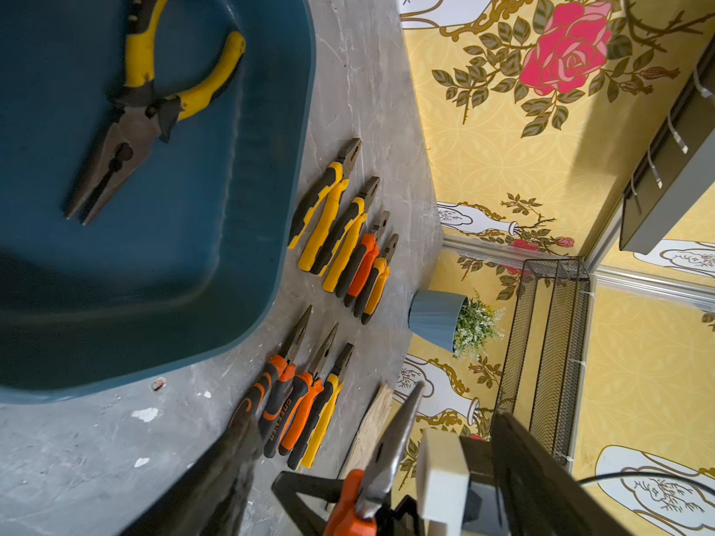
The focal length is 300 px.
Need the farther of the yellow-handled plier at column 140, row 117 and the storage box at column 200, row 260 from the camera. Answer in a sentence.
I'd go with the storage box.
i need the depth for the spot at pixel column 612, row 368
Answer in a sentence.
The depth is 697 millimeters.
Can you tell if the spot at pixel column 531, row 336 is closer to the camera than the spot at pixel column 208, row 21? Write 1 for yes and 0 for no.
0
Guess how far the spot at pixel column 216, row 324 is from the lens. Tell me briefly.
Approximately 223 millimeters.
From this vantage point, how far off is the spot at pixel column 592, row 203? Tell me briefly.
618 millimeters.
